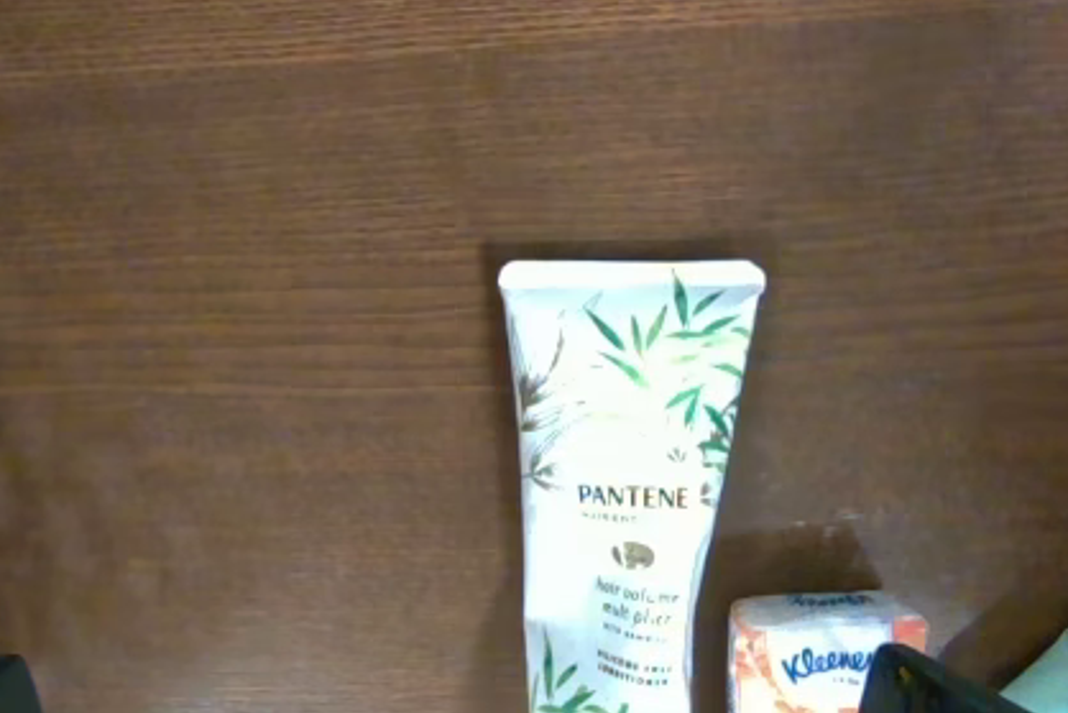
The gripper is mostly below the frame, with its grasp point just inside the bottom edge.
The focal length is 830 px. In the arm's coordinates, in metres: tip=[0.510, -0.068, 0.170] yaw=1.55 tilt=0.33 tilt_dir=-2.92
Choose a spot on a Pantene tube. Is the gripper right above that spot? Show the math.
Pantene tube: pixel (627, 333)
Where the gripper would land: (498, 433)
Gap right in the image ≈ 0.037 m
Gap up in the image ≈ 0.035 m
Image right, in the arm's axes = (cos(yaw), sin(yaw)) = (cos(1.55), sin(1.55)) = (0.021, 1.000)
Image up, in the arm's axes = (-sin(yaw), cos(yaw)) = (-1.000, 0.021)
Move = gap right × image right + gap up × image up = 0.037 × (0.021, 1.000) + 0.035 × (-1.000, 0.021) = (-0.034, 0.038) m
New position = tip + move = (0.510, -0.068) + (-0.034, 0.038) = (0.476, -0.030) m
Distance to move = √((-0.034)² + 0.038²) = 0.051 m
Lined up (within 0.02 m)? 0.051 ≥ 0.02, so no
